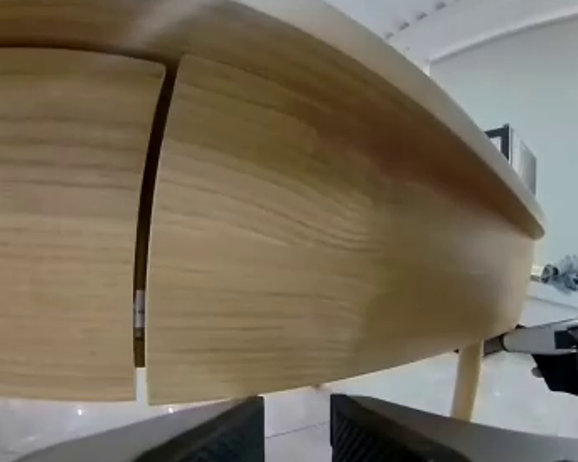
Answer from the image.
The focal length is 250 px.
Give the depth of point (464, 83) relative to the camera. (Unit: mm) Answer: roughly 2063mm
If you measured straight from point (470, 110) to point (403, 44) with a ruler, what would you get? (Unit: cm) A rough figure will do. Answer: roughly 116cm
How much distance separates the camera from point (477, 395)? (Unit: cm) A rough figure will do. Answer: roughly 62cm
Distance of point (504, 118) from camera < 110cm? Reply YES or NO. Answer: NO
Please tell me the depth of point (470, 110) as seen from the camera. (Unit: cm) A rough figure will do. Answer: roughly 200cm
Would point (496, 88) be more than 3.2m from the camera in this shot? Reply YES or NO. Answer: NO
